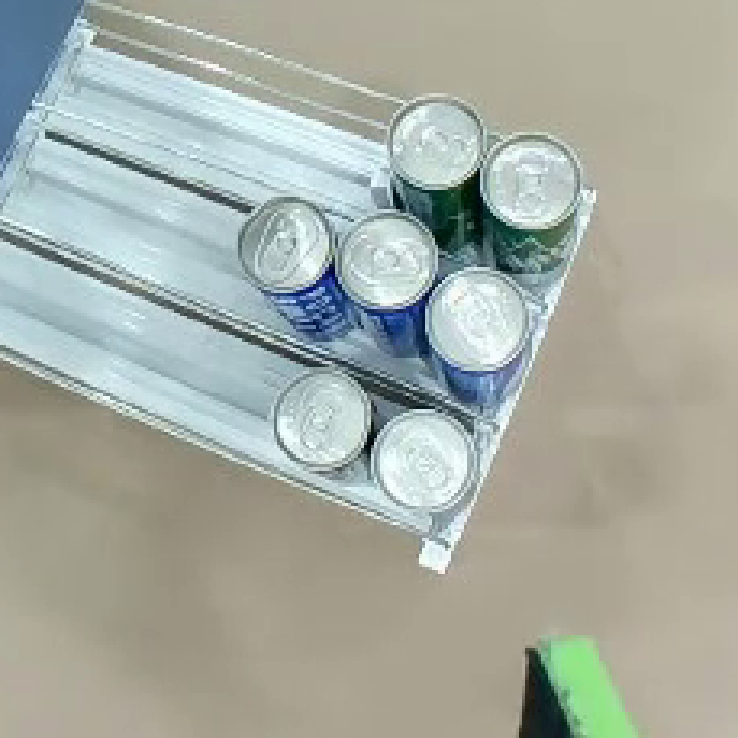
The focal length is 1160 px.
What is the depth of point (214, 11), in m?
0.78
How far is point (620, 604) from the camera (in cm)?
64.2
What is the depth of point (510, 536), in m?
0.67
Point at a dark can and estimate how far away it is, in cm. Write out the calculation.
Location: (288, 236)
Endpoints: (252, 281), (333, 261)
Size in the image = √((333 − 252)² + (281 − 261)²) = 83 px
Physical size ≈ 4.2 cm
Depth = focal length × physical size ÷ size in the image = 1160 × 4.2 ÷ 83 = 58.7 cm
